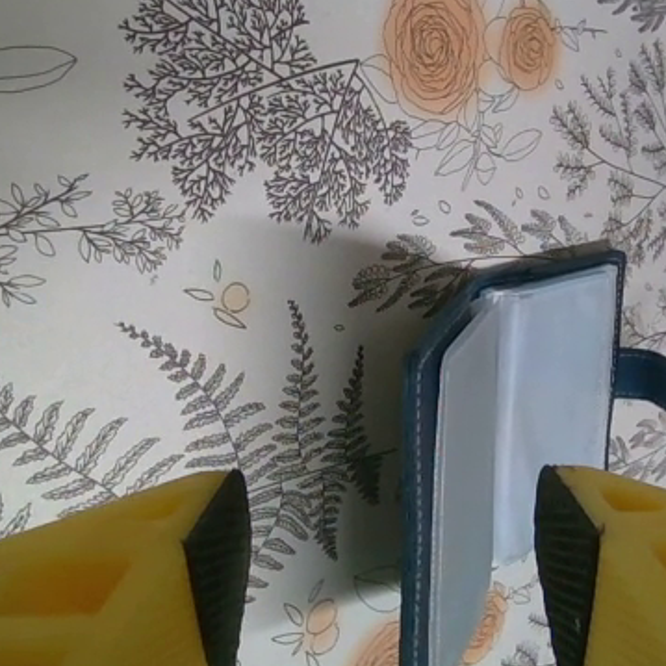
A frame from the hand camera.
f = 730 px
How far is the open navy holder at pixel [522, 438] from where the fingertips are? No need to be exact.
15 cm
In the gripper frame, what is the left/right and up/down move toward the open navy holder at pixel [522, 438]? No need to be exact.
right: 4 cm, down: 9 cm
